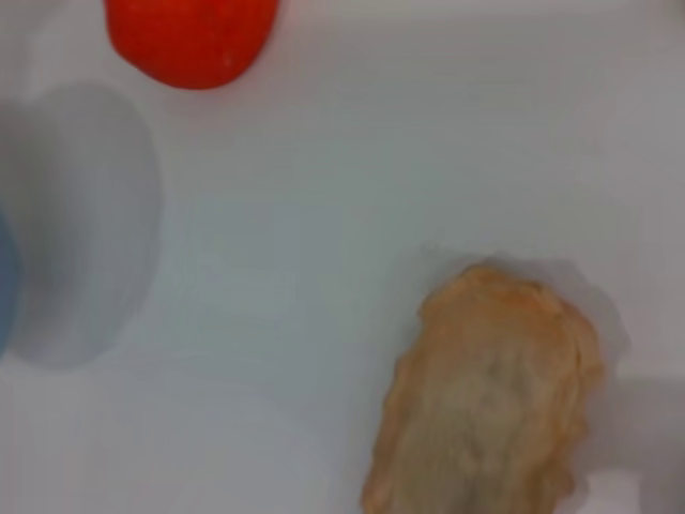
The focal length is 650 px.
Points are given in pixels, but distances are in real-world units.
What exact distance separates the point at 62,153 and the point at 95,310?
9.0cm

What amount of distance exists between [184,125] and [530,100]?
0.540ft

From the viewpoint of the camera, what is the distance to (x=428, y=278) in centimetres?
24.8

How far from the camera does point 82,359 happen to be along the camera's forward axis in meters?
0.330

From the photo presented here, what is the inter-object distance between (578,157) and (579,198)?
14mm

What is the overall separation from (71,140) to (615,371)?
291 mm

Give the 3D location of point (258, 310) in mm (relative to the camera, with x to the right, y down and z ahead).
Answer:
(-40, 23, 283)

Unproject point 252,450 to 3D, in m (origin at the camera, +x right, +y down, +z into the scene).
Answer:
(-0.042, 0.082, 0.278)

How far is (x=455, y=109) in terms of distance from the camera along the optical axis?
251mm

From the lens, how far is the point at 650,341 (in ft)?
0.692

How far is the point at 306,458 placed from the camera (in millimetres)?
265

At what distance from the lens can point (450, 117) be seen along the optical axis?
251 millimetres

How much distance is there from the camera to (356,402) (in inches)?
10.12

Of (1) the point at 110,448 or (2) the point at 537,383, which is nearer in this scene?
(2) the point at 537,383

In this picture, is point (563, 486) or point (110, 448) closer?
point (563, 486)

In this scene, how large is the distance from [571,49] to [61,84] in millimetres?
270

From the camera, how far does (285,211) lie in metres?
0.282

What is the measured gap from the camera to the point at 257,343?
282mm

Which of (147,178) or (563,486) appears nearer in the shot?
(563,486)

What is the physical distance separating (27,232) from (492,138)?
261 millimetres

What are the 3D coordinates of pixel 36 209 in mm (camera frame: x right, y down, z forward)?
(-171, -27, 358)
